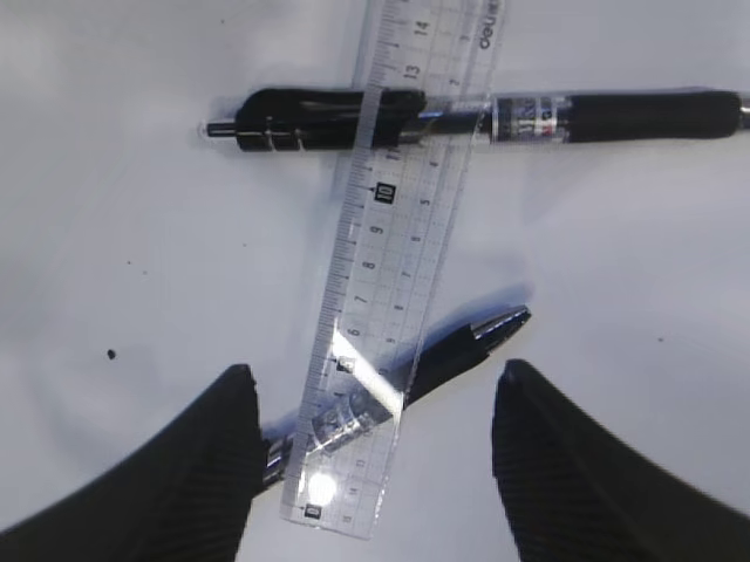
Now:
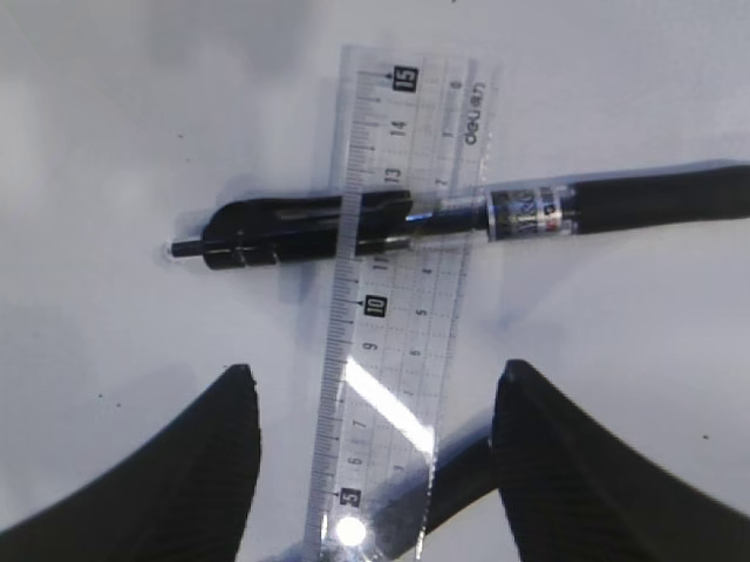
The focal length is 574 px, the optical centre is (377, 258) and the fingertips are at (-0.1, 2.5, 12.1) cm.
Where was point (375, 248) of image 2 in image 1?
[389, 143]
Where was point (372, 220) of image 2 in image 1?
[388, 116]
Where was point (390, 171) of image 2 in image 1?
[410, 68]
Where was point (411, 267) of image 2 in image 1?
[420, 159]
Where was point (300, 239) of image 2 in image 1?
[323, 128]
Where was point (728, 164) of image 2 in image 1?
[706, 89]
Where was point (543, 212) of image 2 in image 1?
[541, 118]
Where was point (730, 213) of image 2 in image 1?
[705, 133]
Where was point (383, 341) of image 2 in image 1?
[389, 226]
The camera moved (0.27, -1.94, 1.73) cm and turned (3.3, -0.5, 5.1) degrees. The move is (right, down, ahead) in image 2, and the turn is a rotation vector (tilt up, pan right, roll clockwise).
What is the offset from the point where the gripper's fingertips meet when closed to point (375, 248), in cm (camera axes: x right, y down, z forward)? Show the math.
In image 1: (389, 143)
Lens distortion: small
Without the rotation = (389, 143) rotated by (-3.3, 0.5, -5.1) degrees = (385, 176)
Shift in y = 176 - 248 = -72 px
Pixels from centre = 176 - 258 = -82 px
Depth = (focal length · move down - pixels from centre · move ahead) / shift = (574 · (-1.94) - (-82) · 1.73) / (-72) = (-1113.56 - (-141.86)) / (-72) = -971.7 / (-72) = 13.5 cm
Right of the camera = (x - centre x) · depth / focal length = (375 - 377) · 13.5 / 574 = 0.0 cm
Down from the camera = (y - centre y) · depth / focal length = (248 - 258) · 13.5 / 574 = -0.2 cm
Offset = (right, down, depth) - fingertips = (0.0, -0.2, 13.5) - (-0.1, 2.5, 12.1) = (0.1, -2.7, 1.4) cm
Is that point where the fingertips would close? no
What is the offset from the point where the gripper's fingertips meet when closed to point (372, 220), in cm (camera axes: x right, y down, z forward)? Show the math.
In image 1: (388, 116)
Lens distortion: small
Without the rotation = (388, 116) rotated by (-3.3, 0.5, -5.1) degrees = (382, 150)
Shift in y = 150 - 220 = -70 px
Pixels from centre = 150 - 258 = -108 px
Depth = (focal length · move down - pixels from centre · move ahead) / shift = (574 · (-1.94) - (-108) · 1.73) / (-70) = (-1113.56 - (-186.84)) / (-70) = -926.72 / (-70) = 13.2 cm
Right of the camera = (x - centre x) · depth / focal length = (372 - 377) · 13.2 / 574 = -0.1 cm
Down from the camera = (y - centre y) · depth / focal length = (220 - 258) · 13.2 / 574 = -0.9 cm
Offset = (right, down, depth) - fingertips = (-0.1, -0.9, 13.2) - (-0.1, 2.5, 12.1) = (0.0, -3.4, 1.1) cm
Is that point where the fingertips would close? no
